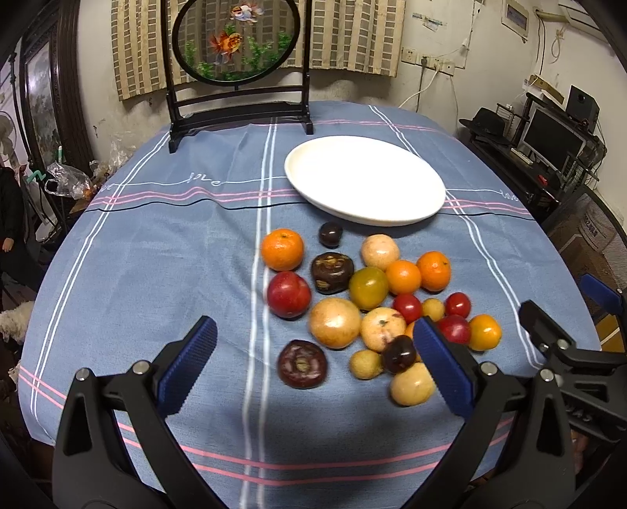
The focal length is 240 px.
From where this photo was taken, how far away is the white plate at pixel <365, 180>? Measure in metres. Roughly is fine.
The z-distance from the camera to the white plate at pixel <365, 180> is 0.38 metres.
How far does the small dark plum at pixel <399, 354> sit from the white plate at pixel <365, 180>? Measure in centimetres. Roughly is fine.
A straight line from the white plate at pixel <365, 180> to the small dark plum at pixel <399, 354> would be 30 centimetres long.
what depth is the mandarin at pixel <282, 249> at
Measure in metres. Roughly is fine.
The range from the camera to the mandarin at pixel <282, 249> is 0.24 metres.
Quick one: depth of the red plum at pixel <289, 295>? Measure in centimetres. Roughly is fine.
Relative to the camera, the red plum at pixel <289, 295> sits at a depth of 21 centimetres.
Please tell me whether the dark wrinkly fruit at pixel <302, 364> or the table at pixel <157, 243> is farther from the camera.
Out of the dark wrinkly fruit at pixel <302, 364> and the table at pixel <157, 243>, the one further from the camera is the table.
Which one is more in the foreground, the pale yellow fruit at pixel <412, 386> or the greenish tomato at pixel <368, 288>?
Between the pale yellow fruit at pixel <412, 386> and the greenish tomato at pixel <368, 288>, the lens is nearest to the pale yellow fruit.
